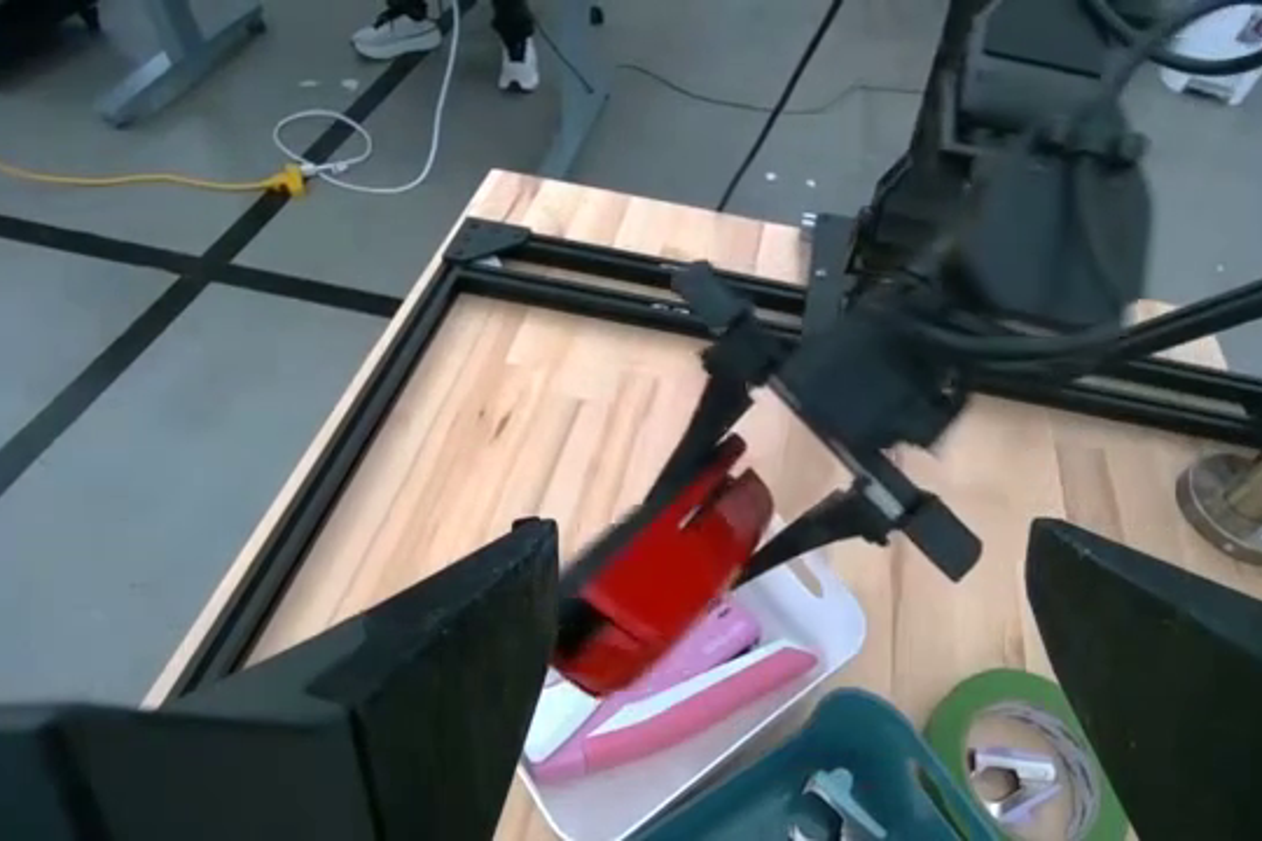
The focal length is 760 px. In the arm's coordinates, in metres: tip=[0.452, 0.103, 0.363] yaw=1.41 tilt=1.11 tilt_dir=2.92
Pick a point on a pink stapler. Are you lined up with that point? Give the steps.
Pink stapler: pixel (678, 699)
Spot straight below the gripper: below the image
Error right in the image ≈ -0.004 m
Error up in the image ≈ 0.120 m
Image right, in the arm's axes = (cos(yaw), sin(yaw)) = (cos(1.41), sin(1.41)) = (0.160, 0.987)
Image up, in the arm's axes = (-sin(yaw), cos(yaw)) = (-0.987, 0.160)
Move = error right · image right + error up · image up = -0.004 · (0.160, 0.987) + 0.120 · (-0.987, 0.160) = (-0.119, 0.015) m
New position = tip + move = (0.452, 0.103) + (-0.119, 0.015) = (0.333, 0.118) m
Length of the move = √((-0.119)² + 0.015²) = 0.120 m
Lined up (within 0.02 m)? 0.120 ≥ 0.02, so no
